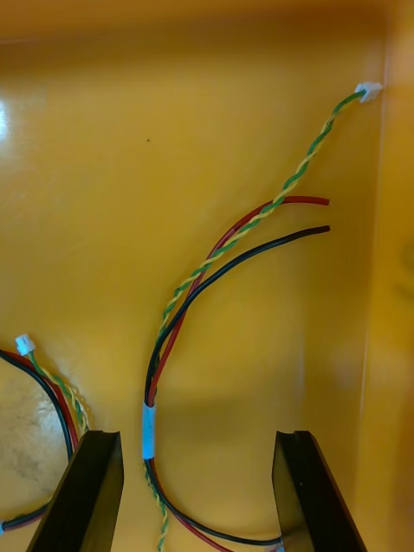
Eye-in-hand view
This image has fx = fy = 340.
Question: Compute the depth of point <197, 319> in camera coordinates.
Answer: 11.3 centimeters

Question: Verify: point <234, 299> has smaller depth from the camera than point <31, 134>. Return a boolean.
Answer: false

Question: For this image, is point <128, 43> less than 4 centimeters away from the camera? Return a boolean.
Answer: false

